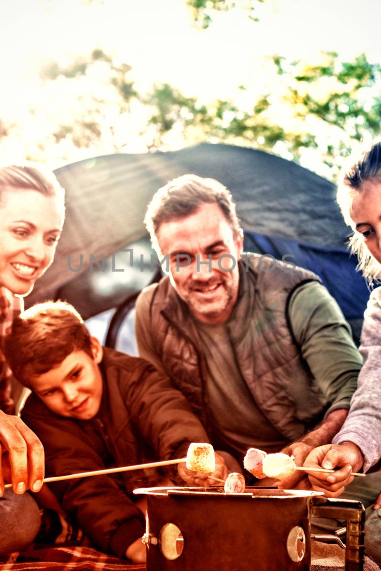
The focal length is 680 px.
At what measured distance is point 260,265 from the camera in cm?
358

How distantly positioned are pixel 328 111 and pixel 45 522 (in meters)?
3.48

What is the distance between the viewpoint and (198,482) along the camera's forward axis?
2778mm

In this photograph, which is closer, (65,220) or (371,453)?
(371,453)

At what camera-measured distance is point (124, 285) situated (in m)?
3.79

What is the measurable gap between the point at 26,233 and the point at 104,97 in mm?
1469

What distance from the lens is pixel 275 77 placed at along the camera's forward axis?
15.7 ft

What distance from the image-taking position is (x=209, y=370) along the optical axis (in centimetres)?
350

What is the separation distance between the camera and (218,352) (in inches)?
138

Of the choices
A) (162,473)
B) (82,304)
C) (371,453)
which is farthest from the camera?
(82,304)

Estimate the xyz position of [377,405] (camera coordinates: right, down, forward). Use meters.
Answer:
(0.77, 0.49, 2.82)

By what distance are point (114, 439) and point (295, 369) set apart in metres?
0.95

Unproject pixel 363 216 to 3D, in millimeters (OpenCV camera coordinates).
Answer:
(767, -308, 3021)

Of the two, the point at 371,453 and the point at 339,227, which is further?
the point at 339,227

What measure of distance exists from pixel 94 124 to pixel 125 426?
2016 mm

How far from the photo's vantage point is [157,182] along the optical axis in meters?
3.86

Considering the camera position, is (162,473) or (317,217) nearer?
(162,473)

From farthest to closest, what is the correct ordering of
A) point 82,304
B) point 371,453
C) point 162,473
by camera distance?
point 82,304 > point 162,473 > point 371,453

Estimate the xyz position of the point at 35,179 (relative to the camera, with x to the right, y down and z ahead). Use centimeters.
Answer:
(-79, -54, 344)

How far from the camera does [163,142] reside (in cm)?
457

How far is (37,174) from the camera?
11.4 feet

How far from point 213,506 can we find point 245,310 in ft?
6.01

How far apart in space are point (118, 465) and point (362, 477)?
1.16 meters
